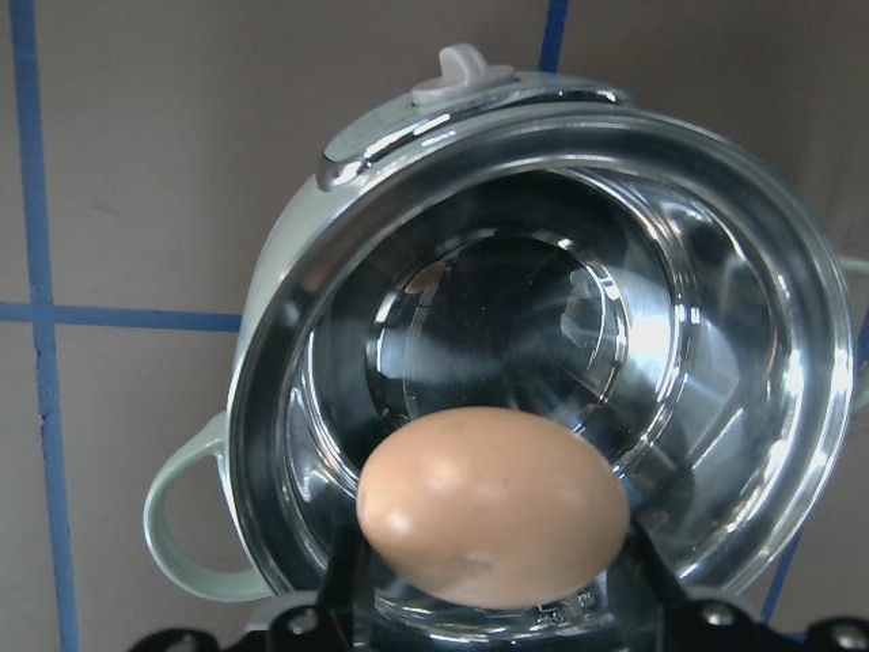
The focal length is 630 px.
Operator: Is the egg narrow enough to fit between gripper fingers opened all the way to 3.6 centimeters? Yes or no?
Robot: no
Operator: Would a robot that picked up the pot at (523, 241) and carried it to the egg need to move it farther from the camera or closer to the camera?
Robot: closer
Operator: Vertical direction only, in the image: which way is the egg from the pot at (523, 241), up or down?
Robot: down
